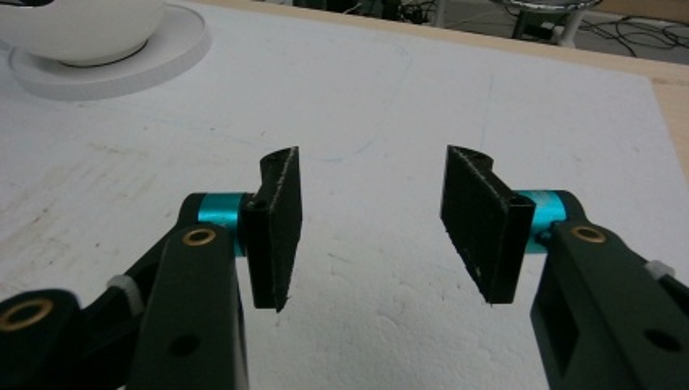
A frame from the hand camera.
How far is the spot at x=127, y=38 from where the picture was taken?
Estimated at 28.6 centimetres.
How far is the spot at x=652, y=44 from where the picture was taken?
Estimated at 173.6 centimetres.
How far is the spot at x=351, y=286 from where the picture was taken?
Estimated at 17.1 centimetres.
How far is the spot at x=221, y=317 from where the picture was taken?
Estimated at 5.5 centimetres.
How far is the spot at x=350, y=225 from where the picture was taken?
Estimated at 19.6 centimetres.
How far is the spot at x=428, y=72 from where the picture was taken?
Estimated at 30.4 centimetres.
